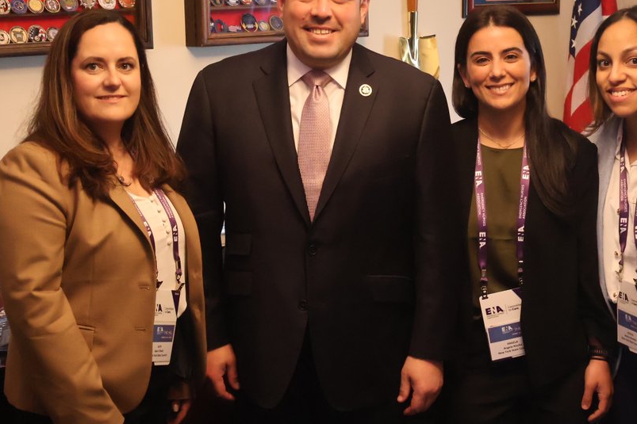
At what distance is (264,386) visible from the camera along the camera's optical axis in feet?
6.68

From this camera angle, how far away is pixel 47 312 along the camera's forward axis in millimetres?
1753

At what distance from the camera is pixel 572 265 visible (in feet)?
7.00

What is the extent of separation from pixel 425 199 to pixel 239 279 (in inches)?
16.8

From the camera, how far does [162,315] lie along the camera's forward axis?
194cm

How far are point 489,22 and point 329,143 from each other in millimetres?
480

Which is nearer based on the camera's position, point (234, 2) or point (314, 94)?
point (314, 94)

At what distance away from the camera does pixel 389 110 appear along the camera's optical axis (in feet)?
6.65

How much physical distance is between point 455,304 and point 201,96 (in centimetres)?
70

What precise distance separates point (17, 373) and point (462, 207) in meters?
0.98

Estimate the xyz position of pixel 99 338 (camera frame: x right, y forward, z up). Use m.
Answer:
(-0.41, 1.84, -0.24)

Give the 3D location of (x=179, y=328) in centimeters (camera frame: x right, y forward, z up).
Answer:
(-29, 202, -24)

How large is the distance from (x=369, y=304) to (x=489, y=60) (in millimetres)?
608

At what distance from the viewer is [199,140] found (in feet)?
6.73

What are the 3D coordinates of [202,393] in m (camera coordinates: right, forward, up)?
(-0.32, 2.72, -0.50)

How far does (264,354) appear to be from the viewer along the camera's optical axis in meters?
2.04

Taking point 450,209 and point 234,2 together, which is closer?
point 450,209

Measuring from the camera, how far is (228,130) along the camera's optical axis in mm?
2031

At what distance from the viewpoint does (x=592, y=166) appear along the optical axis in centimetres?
219

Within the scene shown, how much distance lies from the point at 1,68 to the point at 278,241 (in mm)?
1136

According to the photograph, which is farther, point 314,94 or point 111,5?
point 111,5
